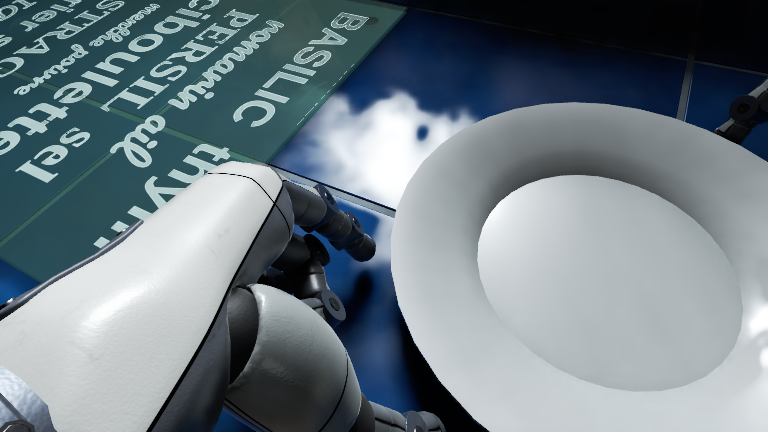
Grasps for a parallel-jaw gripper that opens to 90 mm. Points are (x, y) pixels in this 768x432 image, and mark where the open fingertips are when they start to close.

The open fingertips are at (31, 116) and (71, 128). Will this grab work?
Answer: Yes

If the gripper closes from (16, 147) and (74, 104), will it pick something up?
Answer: No

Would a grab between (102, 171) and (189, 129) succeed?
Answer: Yes

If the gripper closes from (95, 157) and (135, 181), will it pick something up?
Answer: No

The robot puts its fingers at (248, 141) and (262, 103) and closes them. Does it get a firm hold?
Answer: No

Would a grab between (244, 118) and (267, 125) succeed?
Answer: No

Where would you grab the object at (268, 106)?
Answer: [[230, 112], [287, 126]]

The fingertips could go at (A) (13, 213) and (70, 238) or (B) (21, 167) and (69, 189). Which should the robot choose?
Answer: B

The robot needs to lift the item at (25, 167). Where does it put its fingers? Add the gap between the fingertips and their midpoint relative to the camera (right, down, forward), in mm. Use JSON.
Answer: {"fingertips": [[6, 171], [81, 188]], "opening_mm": 65, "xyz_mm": [-225, -24, 284]}

